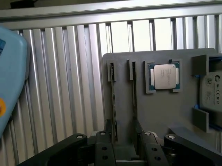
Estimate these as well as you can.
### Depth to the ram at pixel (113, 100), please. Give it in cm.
Roughly 24 centimeters.

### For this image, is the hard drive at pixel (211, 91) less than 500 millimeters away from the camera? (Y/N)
Y.

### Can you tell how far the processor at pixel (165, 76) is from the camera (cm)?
Roughly 23 centimeters.

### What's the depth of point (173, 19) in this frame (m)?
Roughly 0.25 meters.

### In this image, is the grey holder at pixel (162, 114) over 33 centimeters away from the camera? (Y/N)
N.

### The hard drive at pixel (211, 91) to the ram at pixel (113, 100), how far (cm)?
Roughly 16 centimeters.

